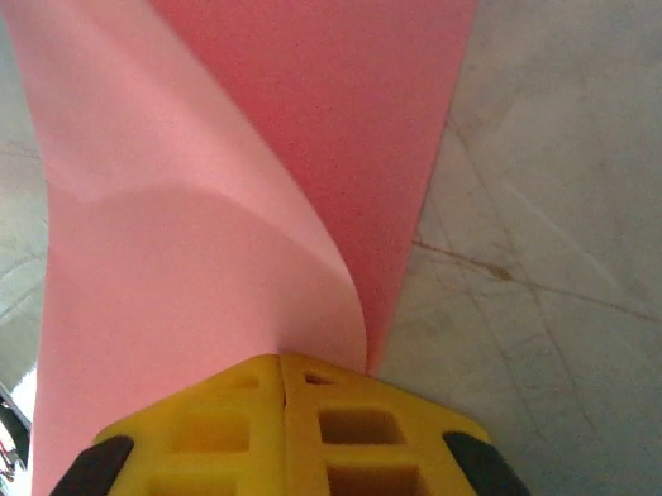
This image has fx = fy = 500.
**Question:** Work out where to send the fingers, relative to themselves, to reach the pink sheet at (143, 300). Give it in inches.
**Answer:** left by 1.2 inches / up by 0.3 inches / forward by 0.6 inches

